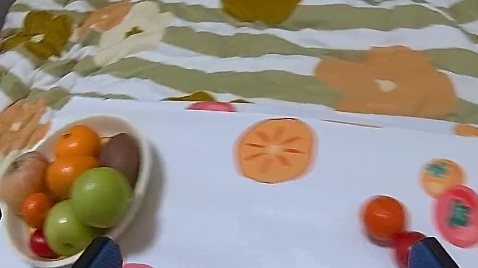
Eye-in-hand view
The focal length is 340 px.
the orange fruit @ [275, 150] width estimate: 81 mm
